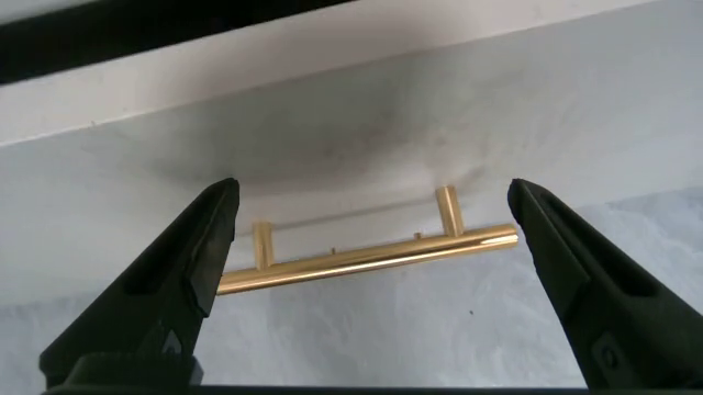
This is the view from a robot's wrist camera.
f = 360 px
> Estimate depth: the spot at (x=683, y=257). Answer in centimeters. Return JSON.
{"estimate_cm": 58.0}
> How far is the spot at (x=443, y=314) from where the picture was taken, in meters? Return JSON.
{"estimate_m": 0.619}
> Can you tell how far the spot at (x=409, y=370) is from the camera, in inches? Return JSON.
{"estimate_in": 24.1}
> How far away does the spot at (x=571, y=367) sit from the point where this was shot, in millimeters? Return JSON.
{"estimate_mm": 577}
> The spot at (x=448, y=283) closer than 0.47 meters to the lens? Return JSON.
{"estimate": false}
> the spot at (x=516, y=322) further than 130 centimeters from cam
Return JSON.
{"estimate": false}
